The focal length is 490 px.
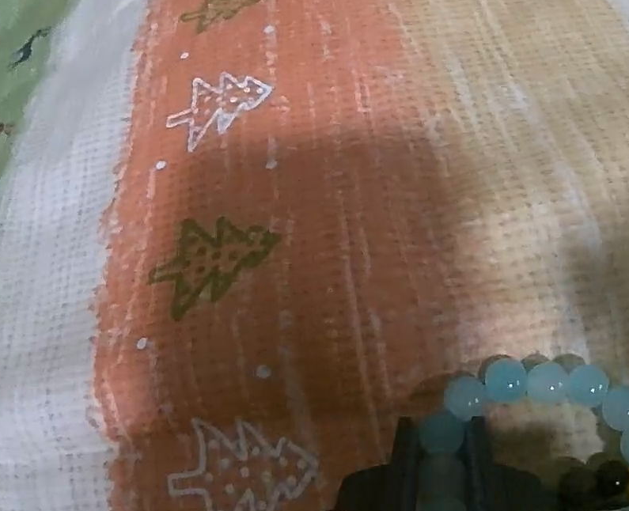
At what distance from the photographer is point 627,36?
0.503ft

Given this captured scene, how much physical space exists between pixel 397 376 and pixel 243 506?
2.10 inches

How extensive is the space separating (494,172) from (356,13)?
97 mm

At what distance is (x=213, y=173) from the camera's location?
6.37 inches

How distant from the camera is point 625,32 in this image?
15.5 centimetres

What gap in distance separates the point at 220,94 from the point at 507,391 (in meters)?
0.14

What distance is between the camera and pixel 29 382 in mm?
141

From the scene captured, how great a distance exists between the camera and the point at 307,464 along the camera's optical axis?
4.53 inches

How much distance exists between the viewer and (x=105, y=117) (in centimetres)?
19.1

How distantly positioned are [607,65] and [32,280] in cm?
22.6

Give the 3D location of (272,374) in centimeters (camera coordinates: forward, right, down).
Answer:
(12.6, -1.2, 3.1)

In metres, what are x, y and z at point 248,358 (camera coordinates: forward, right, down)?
(0.129, -0.018, 0.027)

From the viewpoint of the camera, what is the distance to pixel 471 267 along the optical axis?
0.417 ft

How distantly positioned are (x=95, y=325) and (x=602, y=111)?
18.0 centimetres

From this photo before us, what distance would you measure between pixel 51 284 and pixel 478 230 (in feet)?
0.47

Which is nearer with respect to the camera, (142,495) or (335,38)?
(142,495)

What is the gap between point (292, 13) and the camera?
193 millimetres

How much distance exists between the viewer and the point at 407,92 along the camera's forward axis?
16.0 centimetres

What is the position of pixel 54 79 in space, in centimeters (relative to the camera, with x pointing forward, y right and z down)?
(22.0, -14.2, -9.4)

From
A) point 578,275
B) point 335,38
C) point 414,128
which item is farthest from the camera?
point 335,38

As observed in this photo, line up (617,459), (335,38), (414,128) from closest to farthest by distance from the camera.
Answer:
1. (617,459)
2. (414,128)
3. (335,38)

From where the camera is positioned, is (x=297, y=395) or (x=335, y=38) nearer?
(x=297, y=395)

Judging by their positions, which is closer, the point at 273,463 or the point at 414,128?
the point at 273,463
